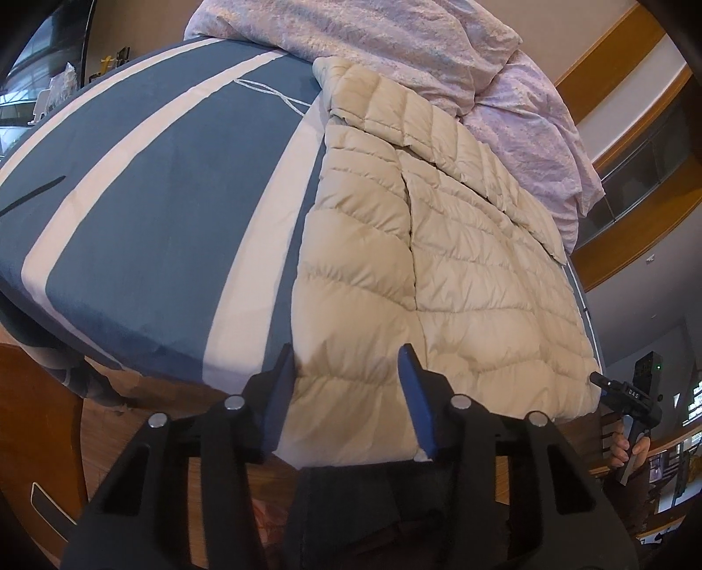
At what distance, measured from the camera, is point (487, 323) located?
0.179 m

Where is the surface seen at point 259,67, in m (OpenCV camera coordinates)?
(-0.131, -0.320, 0.281)

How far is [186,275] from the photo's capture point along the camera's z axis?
119 millimetres

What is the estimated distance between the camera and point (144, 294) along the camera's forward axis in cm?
10.3

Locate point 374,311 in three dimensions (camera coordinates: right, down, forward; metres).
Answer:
(0.013, 0.012, 0.140)

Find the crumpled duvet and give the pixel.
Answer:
[395, 39]

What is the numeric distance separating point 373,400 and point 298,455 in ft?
0.145

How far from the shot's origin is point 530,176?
1.791ft

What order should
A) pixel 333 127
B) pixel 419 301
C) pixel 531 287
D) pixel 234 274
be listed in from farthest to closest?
pixel 531 287
pixel 333 127
pixel 419 301
pixel 234 274

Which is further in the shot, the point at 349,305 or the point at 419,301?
the point at 419,301

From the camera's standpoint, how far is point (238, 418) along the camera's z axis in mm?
69

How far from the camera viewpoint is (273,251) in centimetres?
15.2

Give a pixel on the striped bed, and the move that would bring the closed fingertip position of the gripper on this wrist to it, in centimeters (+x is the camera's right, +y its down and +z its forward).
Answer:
(145,245), offset (-10.8, -5.7, -1.8)

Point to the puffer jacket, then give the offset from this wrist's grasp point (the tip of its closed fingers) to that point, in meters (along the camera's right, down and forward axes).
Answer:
[438,272], offset (0.063, -0.046, 0.054)

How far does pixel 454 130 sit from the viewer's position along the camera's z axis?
32.3 cm

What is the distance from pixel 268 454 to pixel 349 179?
0.166 metres

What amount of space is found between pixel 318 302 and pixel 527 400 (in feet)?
0.511

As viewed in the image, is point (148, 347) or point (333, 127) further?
point (333, 127)

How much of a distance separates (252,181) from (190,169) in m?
0.046

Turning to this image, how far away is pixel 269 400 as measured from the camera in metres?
0.078
